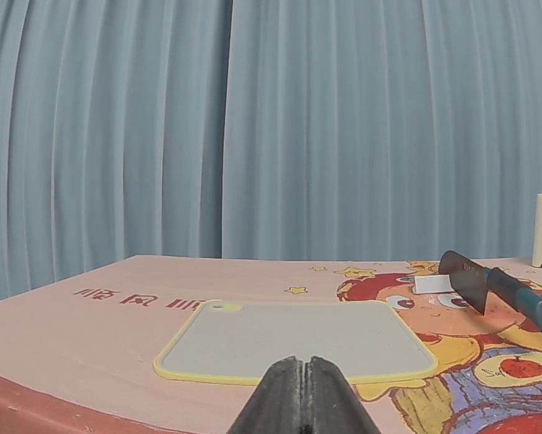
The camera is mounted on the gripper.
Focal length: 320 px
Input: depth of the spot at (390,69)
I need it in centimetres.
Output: About 110.9 centimetres
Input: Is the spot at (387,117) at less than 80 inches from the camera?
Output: Yes
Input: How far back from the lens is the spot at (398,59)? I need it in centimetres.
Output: About 110.5 centimetres
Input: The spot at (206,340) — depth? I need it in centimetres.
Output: About 32.1 centimetres
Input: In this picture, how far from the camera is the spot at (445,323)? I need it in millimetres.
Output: About 344 millimetres
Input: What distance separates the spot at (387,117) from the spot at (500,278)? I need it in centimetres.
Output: About 93.6 centimetres
